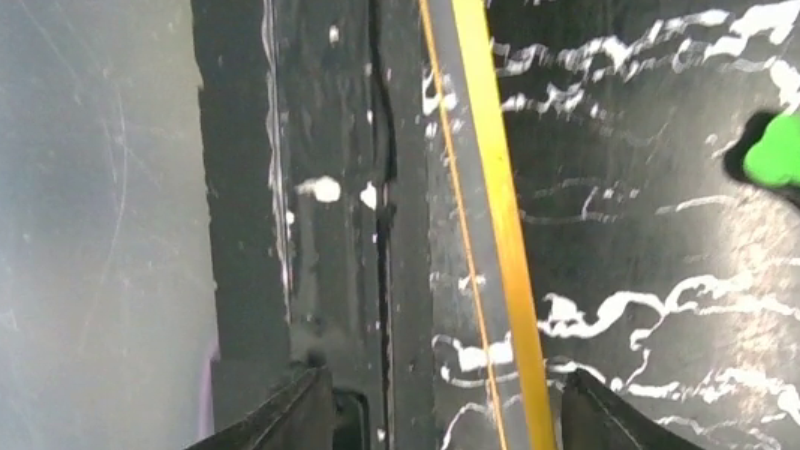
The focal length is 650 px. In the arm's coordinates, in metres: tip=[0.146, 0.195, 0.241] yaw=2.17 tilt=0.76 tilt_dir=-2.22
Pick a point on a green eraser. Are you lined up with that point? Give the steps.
Green eraser: pixel (787, 159)
Spot straight below the gripper: (551, 267)
Offset right in the image ≈ 0.114 m
Offset up in the image ≈ 0.057 m
Image right, in the arm's axes = (cos(yaw), sin(yaw)) = (cos(2.17), sin(2.17)) = (-0.564, 0.826)
Image up, in the arm's axes = (-sin(yaw), cos(yaw)) = (-0.826, -0.564)
Move = offset right × image right + offset up × image up = 0.114 × (-0.564, 0.826) + 0.057 × (-0.826, -0.564) = (-0.111, 0.062) m
Target = tip + move = (0.146, 0.195) + (-0.111, 0.062) = (0.035, 0.257) m
Length of the move = √((-0.111)² + 0.062²) = 0.127 m
Lined up (within 0.02 m)? 0.127 ≥ 0.02, so no
